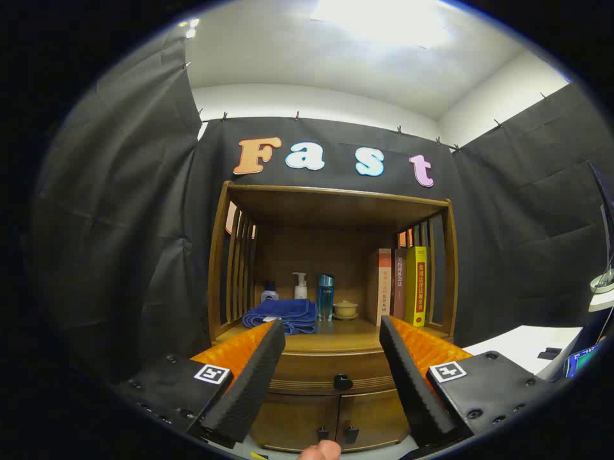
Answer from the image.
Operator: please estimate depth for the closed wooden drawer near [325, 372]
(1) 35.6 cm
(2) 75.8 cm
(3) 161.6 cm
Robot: (1)
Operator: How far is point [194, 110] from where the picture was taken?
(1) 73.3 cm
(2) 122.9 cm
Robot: (2)
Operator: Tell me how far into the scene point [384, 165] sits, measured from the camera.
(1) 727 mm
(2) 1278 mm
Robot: (2)
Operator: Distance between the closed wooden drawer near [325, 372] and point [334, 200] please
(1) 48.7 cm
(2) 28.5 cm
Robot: (1)
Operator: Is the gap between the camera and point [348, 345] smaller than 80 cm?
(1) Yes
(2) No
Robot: (1)
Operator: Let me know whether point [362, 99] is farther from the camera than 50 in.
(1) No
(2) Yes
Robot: (2)
